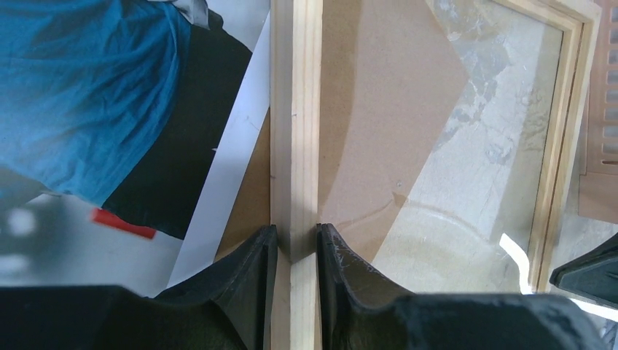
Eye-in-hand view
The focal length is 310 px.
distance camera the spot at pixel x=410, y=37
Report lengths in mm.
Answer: 192 mm
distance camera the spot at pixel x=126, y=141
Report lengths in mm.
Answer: 119 mm
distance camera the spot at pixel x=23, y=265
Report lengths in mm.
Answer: 108 mm
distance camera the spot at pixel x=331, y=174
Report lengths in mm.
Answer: 175 mm
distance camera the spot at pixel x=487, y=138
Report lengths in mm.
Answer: 261 mm
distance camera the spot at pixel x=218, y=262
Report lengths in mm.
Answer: 95 mm
